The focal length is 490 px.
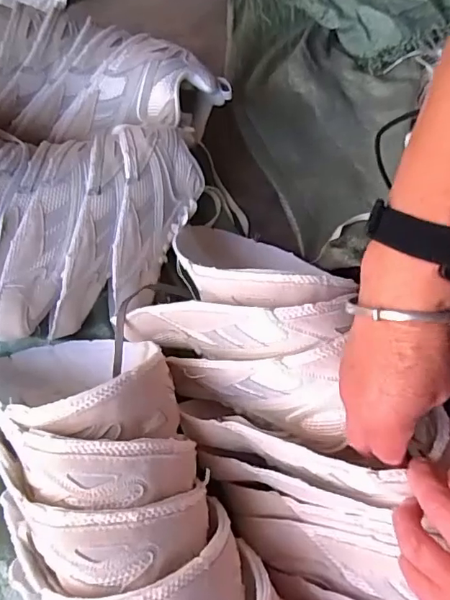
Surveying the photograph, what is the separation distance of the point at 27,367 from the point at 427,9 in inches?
28.81

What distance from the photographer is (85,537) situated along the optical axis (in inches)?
12.00

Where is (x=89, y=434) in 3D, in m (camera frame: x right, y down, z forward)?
(-0.099, 0.097, 0.343)

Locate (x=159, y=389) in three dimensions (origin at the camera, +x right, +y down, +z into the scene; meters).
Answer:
(-0.055, 0.071, 0.388)

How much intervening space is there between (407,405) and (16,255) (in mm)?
359

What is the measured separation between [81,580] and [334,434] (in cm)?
21.6

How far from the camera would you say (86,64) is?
0.524m

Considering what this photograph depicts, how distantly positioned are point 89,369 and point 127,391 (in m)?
0.152

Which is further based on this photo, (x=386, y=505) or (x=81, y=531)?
(x=386, y=505)

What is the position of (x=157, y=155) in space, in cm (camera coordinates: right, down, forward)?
(-7.2, -14.8, 49.3)

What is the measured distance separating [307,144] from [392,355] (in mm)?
458

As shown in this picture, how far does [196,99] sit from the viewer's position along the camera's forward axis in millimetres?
601

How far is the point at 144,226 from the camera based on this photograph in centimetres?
50.0

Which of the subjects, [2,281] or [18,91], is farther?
[18,91]

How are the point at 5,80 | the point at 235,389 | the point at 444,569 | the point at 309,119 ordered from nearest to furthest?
the point at 444,569 → the point at 235,389 → the point at 5,80 → the point at 309,119

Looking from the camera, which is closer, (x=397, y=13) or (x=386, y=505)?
(x=386, y=505)

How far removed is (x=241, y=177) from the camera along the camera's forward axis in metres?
0.654

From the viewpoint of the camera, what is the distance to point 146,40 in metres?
0.551

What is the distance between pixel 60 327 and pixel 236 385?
0.211m

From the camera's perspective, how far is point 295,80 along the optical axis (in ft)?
2.380

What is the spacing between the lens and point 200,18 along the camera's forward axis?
2.831 ft

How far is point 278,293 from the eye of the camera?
0.412 m

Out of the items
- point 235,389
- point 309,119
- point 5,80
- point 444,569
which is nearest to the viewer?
point 444,569
